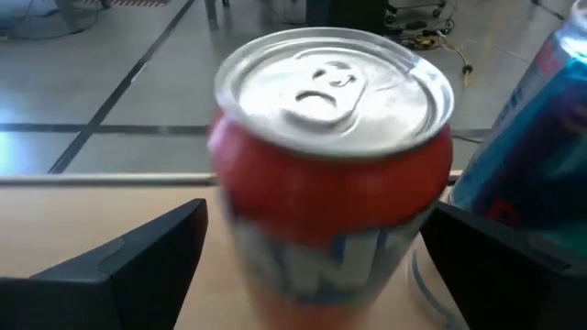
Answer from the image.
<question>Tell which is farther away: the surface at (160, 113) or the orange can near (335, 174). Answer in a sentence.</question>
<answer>When the surface at (160, 113) and the orange can near (335, 174) are compared by camera distance, the farther is the surface at (160, 113).</answer>
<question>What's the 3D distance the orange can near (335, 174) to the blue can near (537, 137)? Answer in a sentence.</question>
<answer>The straight-line distance between the orange can near (335, 174) and the blue can near (537, 137) is 0.06 m.</answer>
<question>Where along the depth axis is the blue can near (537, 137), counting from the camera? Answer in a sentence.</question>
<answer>From where the picture was taken, the blue can near (537, 137) is about 0.08 m away.</answer>
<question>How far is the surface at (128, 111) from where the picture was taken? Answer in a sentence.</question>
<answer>Looking through the camera, the surface at (128, 111) is about 1.66 m away.</answer>
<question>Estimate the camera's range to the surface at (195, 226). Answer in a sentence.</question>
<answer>Judging by eye, the surface at (195, 226) is 0.09 m from the camera.</answer>
